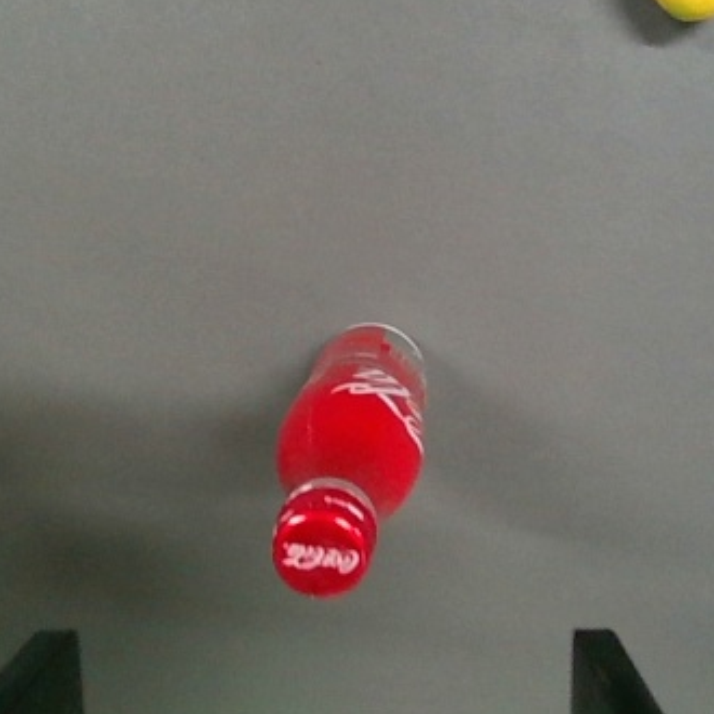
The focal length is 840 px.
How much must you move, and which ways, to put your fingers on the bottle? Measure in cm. Right by 0.3 cm, up by 1.5 cm, forward by 12.1 cm.
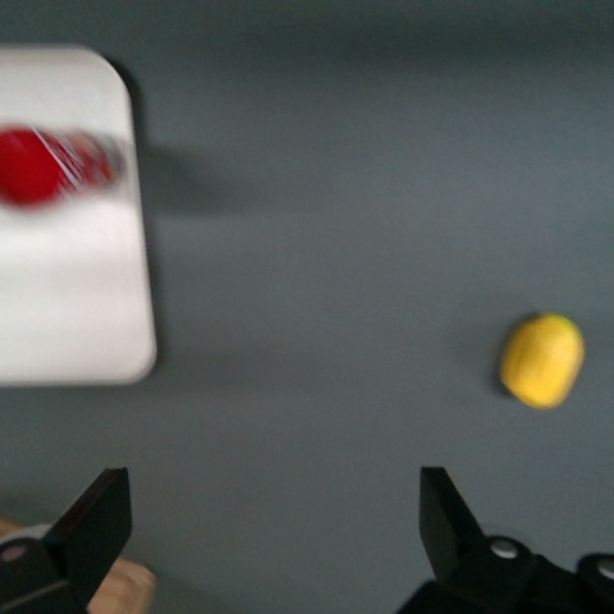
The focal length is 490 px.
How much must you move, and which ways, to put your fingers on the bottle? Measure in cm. Left by 14.5 cm, up by 11.6 cm, forward by 13.1 cm.
